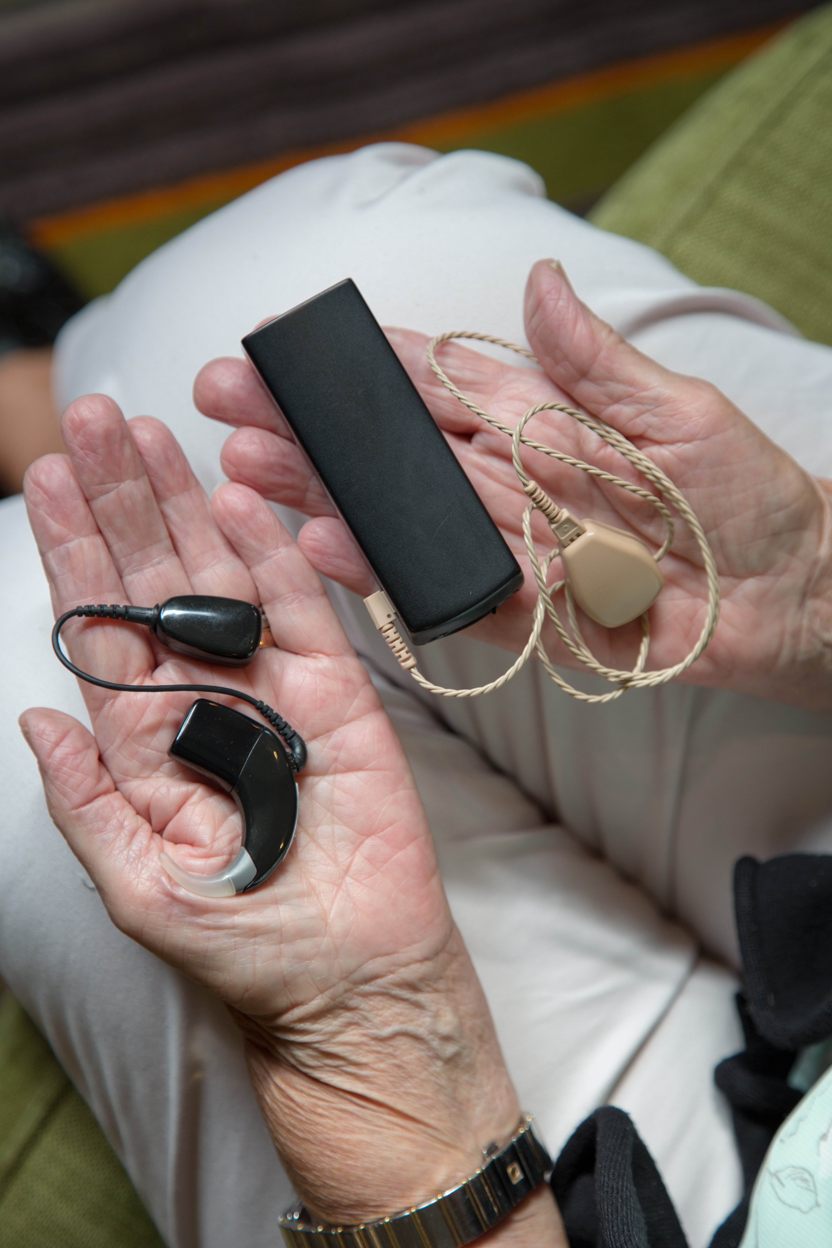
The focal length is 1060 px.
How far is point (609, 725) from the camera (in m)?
0.306
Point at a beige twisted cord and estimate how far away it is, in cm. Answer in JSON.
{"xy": [555, 518], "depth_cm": 27.3}
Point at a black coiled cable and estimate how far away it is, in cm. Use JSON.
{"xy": [150, 620], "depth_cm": 26.6}
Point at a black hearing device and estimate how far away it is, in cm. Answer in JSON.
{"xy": [383, 463], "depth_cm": 27.9}
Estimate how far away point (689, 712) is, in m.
0.304
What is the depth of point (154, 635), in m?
0.276
